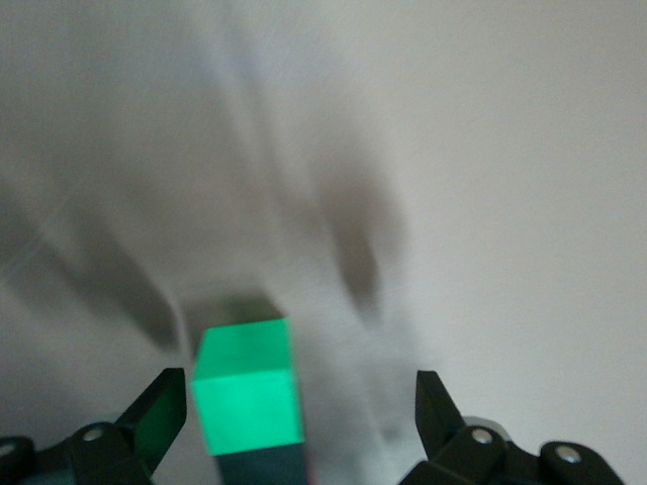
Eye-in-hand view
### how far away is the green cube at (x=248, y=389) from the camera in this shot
About 0.131 m.

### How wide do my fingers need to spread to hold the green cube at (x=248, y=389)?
About 0.034 m.

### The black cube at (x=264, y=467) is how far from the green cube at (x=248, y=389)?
About 0.038 m.

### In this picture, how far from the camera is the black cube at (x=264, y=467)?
About 0.146 m.

